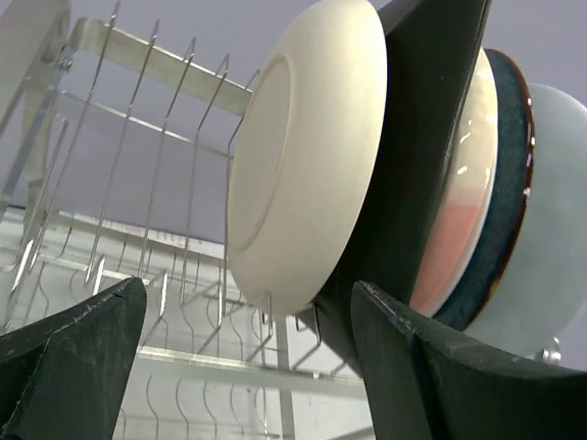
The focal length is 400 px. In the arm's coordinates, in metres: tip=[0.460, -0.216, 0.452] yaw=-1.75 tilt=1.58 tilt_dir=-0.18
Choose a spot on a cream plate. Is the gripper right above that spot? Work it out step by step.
Cream plate: pixel (305, 157)
Where the gripper would land: (175, 358)
Offset right in the image ≈ 0.017 m
Offset up in the image ≈ 0.065 m
Image right, in the arm's axes = (cos(yaw), sin(yaw)) = (cos(-1.75), sin(-1.75)) = (-0.178, -0.984)
Image up, in the arm's axes = (-sin(yaw), cos(yaw)) = (0.984, -0.178)
Move = offset right × image right + offset up × image up = 0.017 × (-0.178, -0.984) + 0.065 × (0.984, -0.178) = (0.061, -0.028) m
New position = tip + move = (0.460, -0.216) + (0.061, -0.028) = (0.521, -0.244) m
Distance to move = √(0.061² + (-0.028)²) = 0.067 m
Lined up (within 0.02 m)? 0.067 ≥ 0.02, so no
